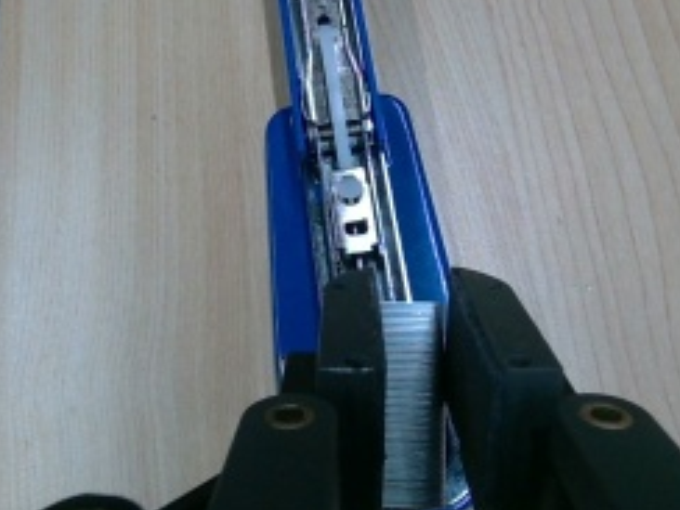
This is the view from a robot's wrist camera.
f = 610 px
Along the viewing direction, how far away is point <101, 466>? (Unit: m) 0.180
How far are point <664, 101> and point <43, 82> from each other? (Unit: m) 0.223
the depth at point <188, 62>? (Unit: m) 0.226
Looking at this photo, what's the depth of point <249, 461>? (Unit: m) 0.062
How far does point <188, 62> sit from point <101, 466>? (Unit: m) 0.142
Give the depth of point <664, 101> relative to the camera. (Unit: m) 0.210
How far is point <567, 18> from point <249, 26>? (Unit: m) 0.118
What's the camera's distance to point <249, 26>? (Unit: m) 0.230
